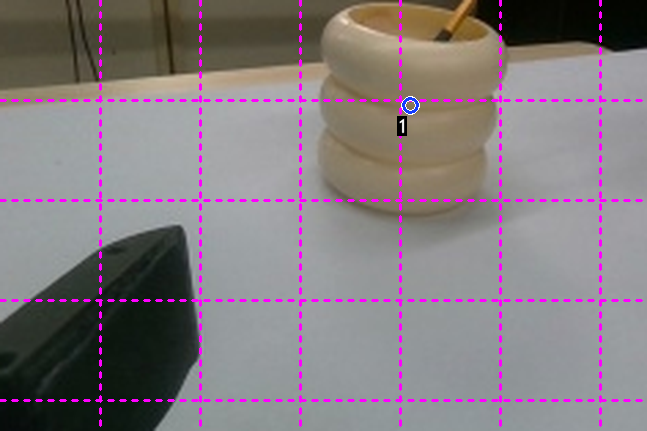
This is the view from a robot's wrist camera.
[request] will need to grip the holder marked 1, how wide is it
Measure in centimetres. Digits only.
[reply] 9.4
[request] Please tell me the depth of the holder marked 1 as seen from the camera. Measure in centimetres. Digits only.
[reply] 30.0
